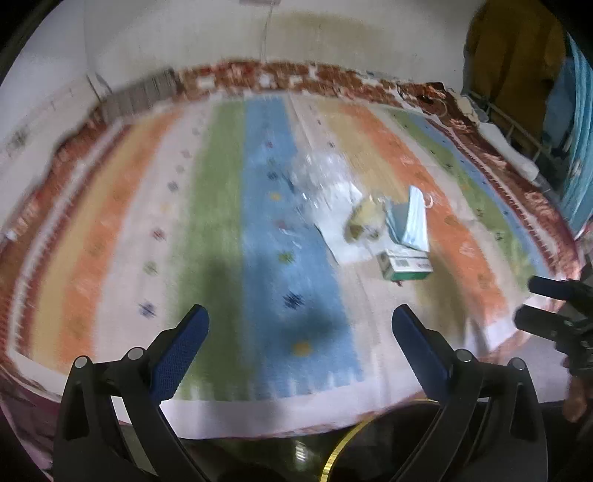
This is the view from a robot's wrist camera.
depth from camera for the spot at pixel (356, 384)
21.0 cm
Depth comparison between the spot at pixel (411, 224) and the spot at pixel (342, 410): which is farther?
the spot at pixel (411, 224)
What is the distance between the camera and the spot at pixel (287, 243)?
31.3 cm
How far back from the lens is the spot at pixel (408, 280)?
29.1 cm
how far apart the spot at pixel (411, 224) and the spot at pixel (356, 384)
20.9 cm
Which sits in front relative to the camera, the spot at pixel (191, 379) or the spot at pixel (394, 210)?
the spot at pixel (191, 379)
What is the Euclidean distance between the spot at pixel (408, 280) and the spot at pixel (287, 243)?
17.8 cm
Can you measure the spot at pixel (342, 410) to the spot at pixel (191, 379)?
16.7 cm
